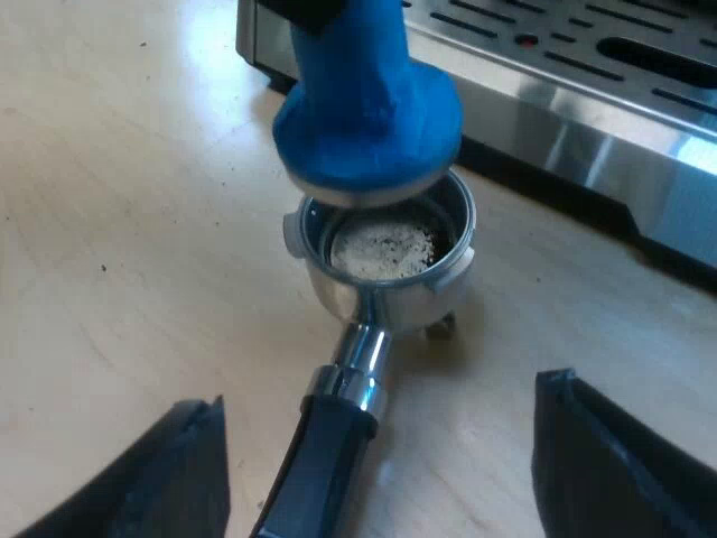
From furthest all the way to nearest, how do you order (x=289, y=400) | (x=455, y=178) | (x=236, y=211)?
(x=236, y=211) > (x=289, y=400) > (x=455, y=178)

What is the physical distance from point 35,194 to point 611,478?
33.4 cm

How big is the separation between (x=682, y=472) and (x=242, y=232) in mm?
263

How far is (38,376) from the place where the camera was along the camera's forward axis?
272mm

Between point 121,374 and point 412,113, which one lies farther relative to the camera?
point 121,374

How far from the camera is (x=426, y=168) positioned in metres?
0.175

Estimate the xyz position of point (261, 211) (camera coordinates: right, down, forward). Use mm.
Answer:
(-51, -34, 329)

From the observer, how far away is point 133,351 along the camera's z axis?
27.8 cm

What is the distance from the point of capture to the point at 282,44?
0.364 metres

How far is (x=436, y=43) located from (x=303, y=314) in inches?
5.48

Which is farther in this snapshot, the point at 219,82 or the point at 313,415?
the point at 219,82

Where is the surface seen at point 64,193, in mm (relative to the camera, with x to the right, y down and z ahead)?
(-153, -44, 346)

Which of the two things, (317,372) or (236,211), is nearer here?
(317,372)

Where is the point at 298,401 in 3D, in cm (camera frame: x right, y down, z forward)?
(-2.6, 4.5, 25.8)

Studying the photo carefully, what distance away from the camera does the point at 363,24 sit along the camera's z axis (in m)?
0.149

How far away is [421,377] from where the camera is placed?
10.32 inches

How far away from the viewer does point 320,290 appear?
0.776 ft

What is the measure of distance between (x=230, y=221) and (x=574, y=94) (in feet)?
0.536

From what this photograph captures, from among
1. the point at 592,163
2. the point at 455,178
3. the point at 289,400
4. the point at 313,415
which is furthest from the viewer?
the point at 592,163

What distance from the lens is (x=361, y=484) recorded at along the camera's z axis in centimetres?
23.5

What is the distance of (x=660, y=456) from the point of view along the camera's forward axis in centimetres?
8.3

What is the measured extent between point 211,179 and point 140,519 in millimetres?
283

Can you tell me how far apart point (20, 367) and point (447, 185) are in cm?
18.3
